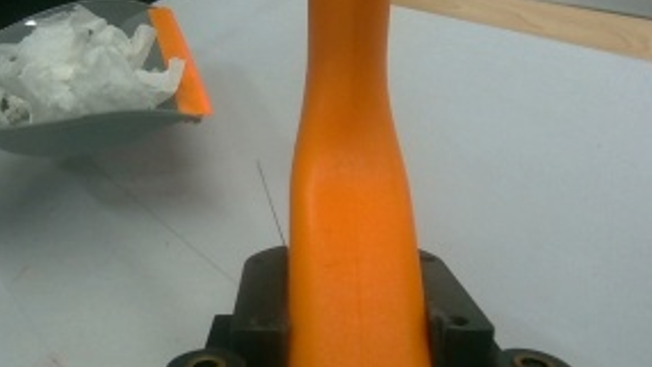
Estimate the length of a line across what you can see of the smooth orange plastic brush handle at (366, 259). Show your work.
Physical size ≈ 2.3 cm
Endpoints: (291, 262), (419, 258)
Apparent size = sqrt((419 - 291)^2 + (262 - 258)^2) = 128 px
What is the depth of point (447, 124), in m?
0.32
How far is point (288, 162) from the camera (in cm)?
31.8
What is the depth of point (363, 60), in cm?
9.7
